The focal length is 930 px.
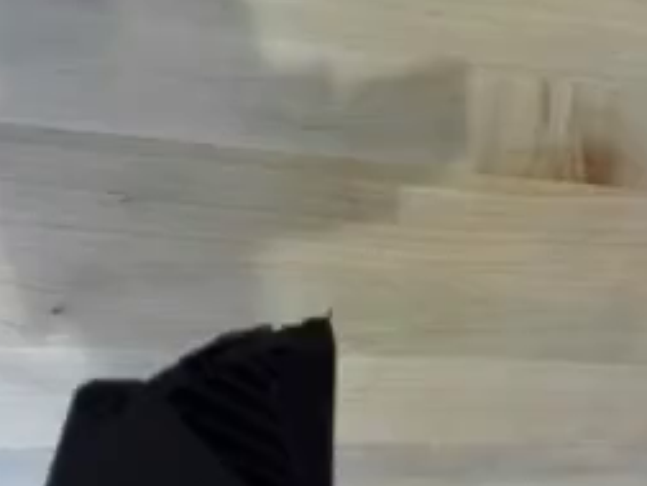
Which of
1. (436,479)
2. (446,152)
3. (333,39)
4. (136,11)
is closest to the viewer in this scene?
(136,11)

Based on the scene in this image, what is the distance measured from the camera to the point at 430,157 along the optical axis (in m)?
0.415

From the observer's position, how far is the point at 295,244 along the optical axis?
1.343 feet

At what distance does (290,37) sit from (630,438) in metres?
0.286

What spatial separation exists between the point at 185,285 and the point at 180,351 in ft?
0.100

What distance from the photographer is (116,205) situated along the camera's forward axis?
0.382m

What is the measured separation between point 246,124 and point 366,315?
0.351 feet

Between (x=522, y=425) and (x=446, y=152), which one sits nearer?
(x=446, y=152)

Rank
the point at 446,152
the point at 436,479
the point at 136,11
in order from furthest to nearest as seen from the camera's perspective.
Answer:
the point at 436,479
the point at 446,152
the point at 136,11

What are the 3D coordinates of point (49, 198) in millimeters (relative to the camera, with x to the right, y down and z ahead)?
(-109, -18, 374)

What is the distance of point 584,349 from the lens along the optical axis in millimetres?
472

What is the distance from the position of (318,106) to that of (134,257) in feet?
0.327

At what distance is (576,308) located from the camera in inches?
18.22

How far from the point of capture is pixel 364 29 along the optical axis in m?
0.389

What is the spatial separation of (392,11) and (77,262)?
0.166 m

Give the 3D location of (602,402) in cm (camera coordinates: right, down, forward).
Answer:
(14.7, 8.4, 48.6)

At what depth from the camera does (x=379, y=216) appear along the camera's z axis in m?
0.417

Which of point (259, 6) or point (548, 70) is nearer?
point (259, 6)

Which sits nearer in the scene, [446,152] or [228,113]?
[228,113]

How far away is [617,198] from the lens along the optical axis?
0.450 metres

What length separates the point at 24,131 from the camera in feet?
1.193

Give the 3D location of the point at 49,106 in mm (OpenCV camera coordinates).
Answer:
(-106, -53, 364)

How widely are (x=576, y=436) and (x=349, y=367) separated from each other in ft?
0.459
